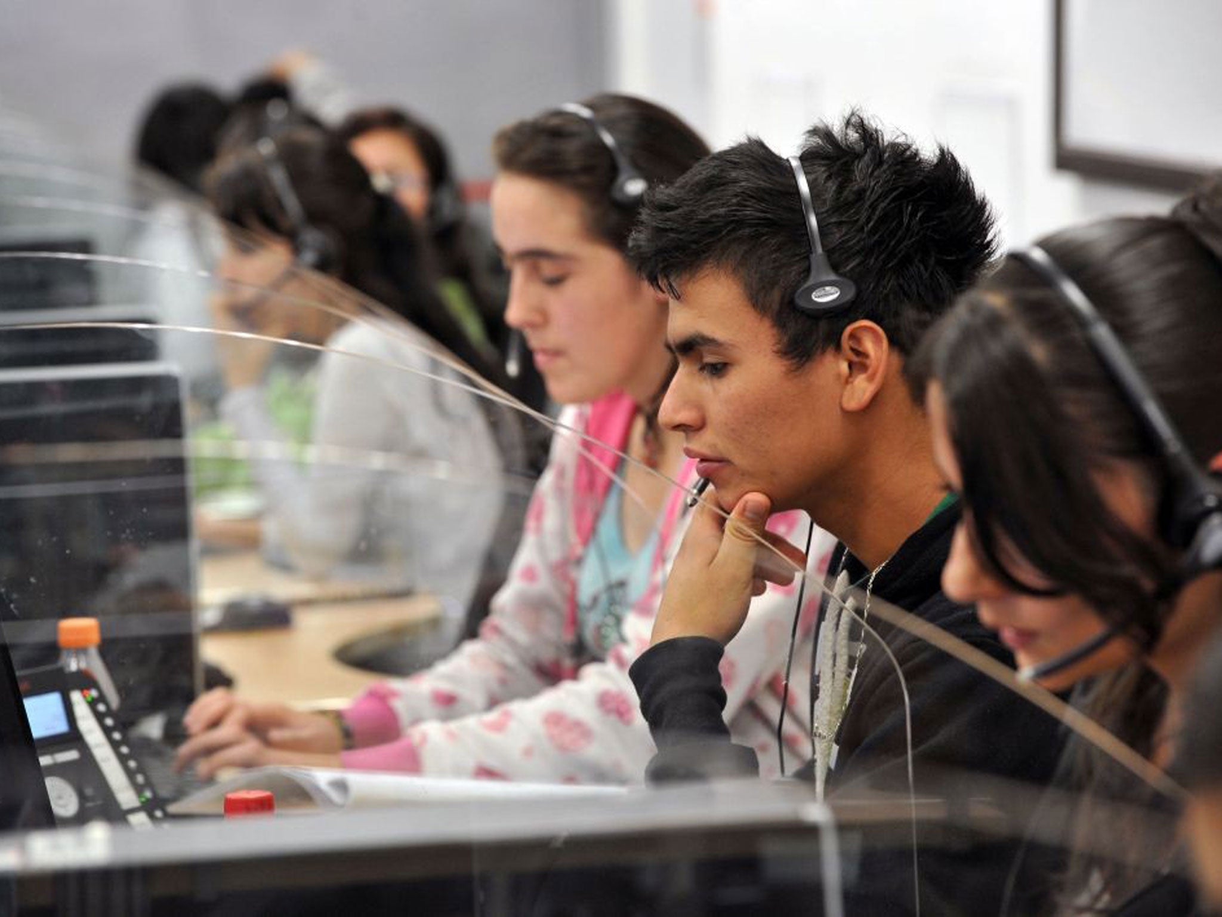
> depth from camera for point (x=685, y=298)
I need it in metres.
approximately 2.021 m
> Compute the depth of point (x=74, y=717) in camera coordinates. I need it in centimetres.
approximately 216.7 cm
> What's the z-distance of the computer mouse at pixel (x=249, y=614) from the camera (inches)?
approximately 122.3 in
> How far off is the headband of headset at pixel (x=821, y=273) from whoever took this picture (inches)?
approximately 77.5 in
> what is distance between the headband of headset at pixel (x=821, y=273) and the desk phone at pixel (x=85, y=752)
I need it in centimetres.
approximately 70.1 cm
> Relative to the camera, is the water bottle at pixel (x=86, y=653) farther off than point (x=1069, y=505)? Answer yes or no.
yes
